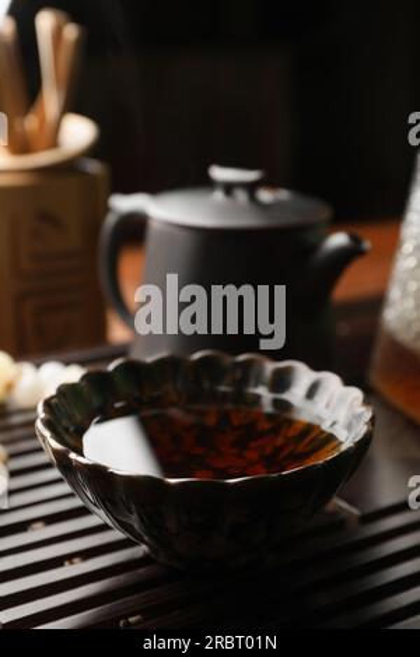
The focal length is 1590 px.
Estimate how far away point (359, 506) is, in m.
0.54
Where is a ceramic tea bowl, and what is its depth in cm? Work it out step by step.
Location: (205, 502)
Edge pixels: (45, 449), (361, 457)
Size in the image = sqrt((361 - 45)**2 + (457 - 449)**2) = 316 px
True size ~ 9.4 cm
Depth = focal length * true size / size in the image = 1590 * 9.4 / 316 = 47.3 cm
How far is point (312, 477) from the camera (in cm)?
46.2
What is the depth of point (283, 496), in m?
0.46
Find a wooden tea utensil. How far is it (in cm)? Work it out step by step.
Location: (53, 76)
Edge pixels: (44, 148), (62, 11)
Size in the image = sqrt((62 - 44)**2 + (148 - 11)**2) = 138 px
True size ~ 6.7 cm
Depth = focal length * true size / size in the image = 1590 * 6.7 / 138 = 77.2 cm
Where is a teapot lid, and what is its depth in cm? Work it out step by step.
Location: (237, 203)
Edge pixels: (150, 201), (329, 207)
Size in the image = sqrt((329 - 150)**2 + (207 - 201)**2) = 179 px
True size ~ 6.8 cm
Depth = focal length * true size / size in the image = 1590 * 6.8 / 179 = 60.4 cm
